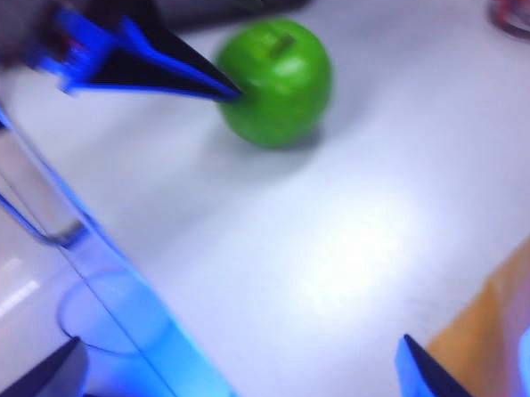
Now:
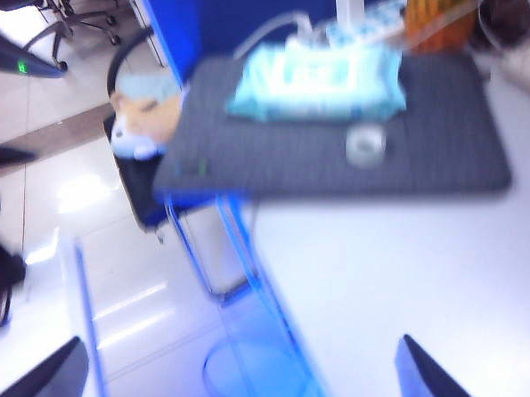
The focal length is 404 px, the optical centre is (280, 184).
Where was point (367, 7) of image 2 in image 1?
out of view
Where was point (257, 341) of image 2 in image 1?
[117, 272]
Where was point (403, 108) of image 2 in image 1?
out of view
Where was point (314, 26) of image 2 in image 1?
out of view
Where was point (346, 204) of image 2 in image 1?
hidden
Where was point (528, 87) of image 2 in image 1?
out of view
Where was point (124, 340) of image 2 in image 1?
out of view
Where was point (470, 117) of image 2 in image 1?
out of view
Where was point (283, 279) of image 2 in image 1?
[58, 145]
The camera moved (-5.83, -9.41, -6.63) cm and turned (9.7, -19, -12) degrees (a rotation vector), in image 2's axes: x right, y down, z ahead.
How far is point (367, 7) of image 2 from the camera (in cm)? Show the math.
Same point in image 1: out of view, so can't triangulate
Depth ≈ 73.2 cm
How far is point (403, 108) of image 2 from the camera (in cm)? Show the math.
Same point in image 1: out of view, so can't triangulate
Depth ≈ 53.0 cm
